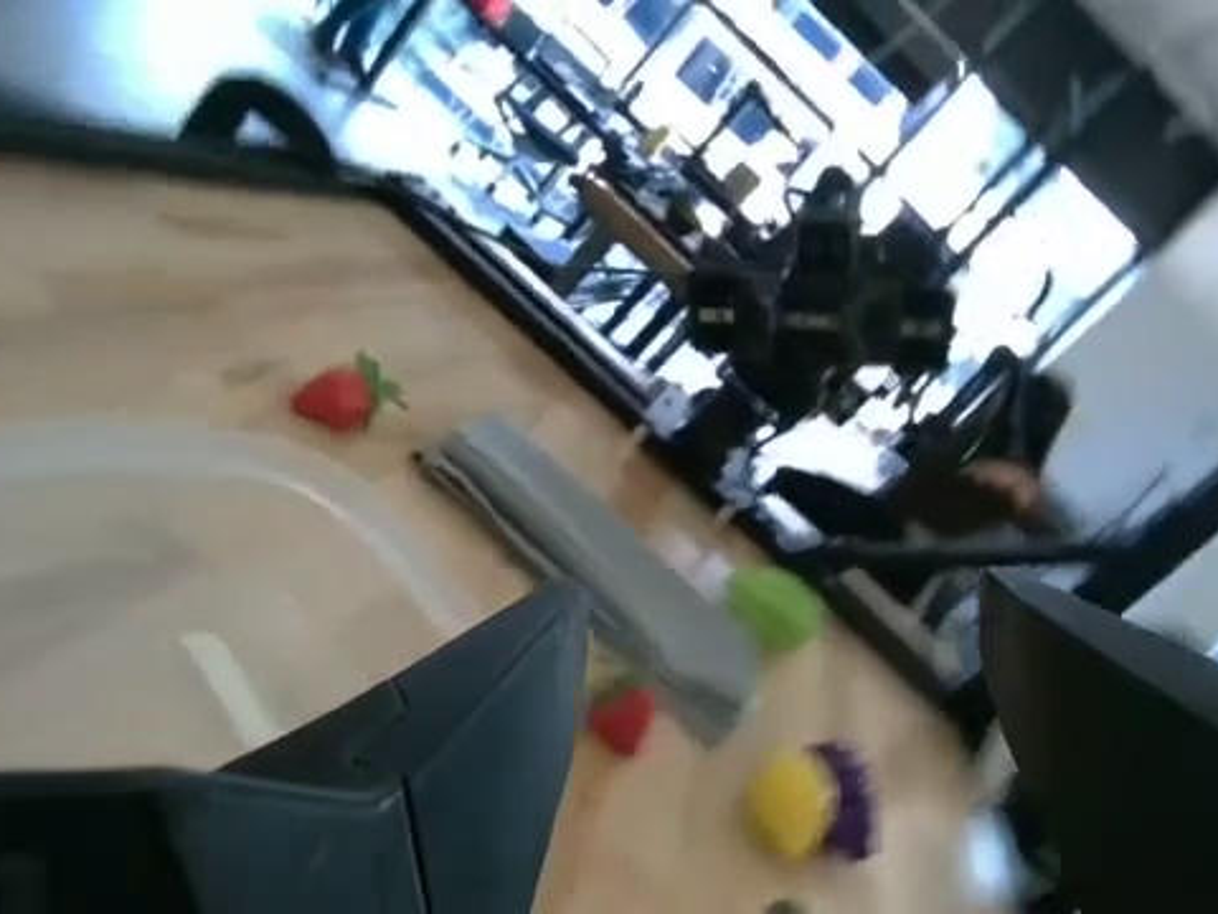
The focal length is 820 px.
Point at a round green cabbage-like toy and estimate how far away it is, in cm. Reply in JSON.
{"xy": [777, 605], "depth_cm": 61.4}
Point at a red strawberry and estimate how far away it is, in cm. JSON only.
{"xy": [336, 402], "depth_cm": 40.8}
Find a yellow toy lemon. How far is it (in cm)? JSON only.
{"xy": [792, 785], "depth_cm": 41.8}
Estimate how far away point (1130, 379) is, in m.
4.174
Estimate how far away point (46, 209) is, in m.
0.381
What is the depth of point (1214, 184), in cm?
399.1
